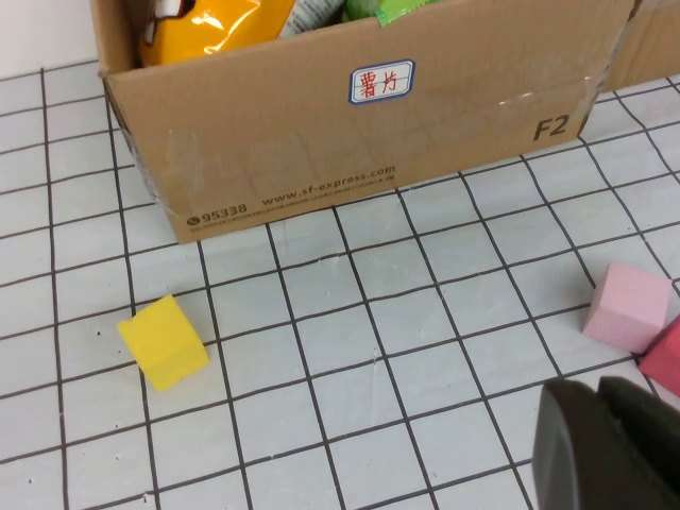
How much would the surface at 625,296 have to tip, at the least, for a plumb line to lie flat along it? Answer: 90 degrees
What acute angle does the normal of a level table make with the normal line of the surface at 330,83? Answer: 88 degrees
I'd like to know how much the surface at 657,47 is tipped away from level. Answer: 88 degrees
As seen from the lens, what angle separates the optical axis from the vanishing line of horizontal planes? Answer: 57 degrees
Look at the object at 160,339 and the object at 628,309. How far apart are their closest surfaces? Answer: 0.232m
